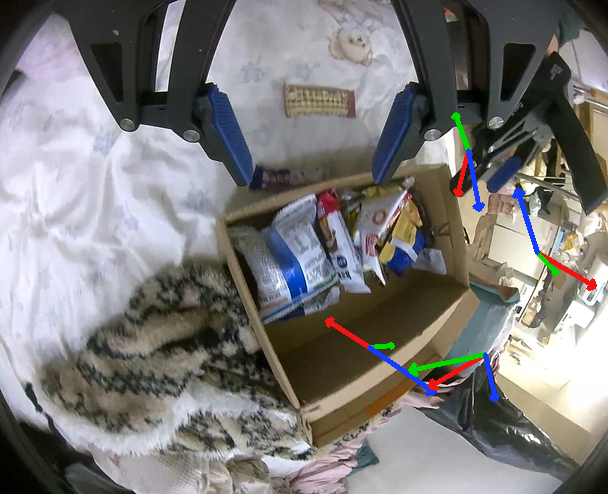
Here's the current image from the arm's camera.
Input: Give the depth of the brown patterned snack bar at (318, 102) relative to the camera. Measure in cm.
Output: 22.7
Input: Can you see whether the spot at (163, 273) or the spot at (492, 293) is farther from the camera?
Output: spot at (492, 293)
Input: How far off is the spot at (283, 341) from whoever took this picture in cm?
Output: 27.3
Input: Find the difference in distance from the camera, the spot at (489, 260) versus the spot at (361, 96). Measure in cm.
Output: 200.9
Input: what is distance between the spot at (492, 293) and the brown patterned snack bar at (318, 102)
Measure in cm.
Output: 63.2
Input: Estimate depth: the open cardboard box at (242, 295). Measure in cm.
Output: 17.2
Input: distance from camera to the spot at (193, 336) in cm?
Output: 18.7
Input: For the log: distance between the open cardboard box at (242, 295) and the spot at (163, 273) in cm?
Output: 10.5
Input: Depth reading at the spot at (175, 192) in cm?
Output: 19.2
